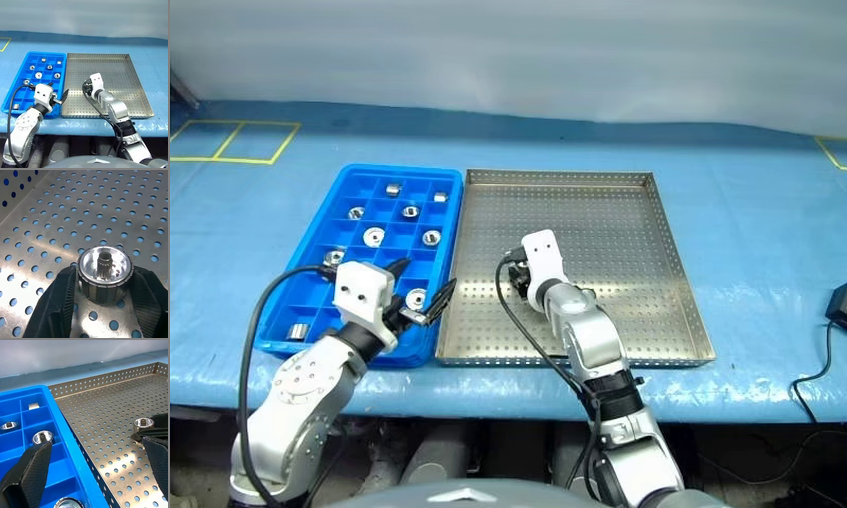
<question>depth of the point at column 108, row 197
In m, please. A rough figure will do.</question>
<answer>About 0.17 m</answer>
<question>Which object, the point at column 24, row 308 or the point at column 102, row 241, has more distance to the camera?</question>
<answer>The point at column 102, row 241</answer>
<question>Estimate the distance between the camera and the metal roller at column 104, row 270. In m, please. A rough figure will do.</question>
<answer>About 0.09 m</answer>
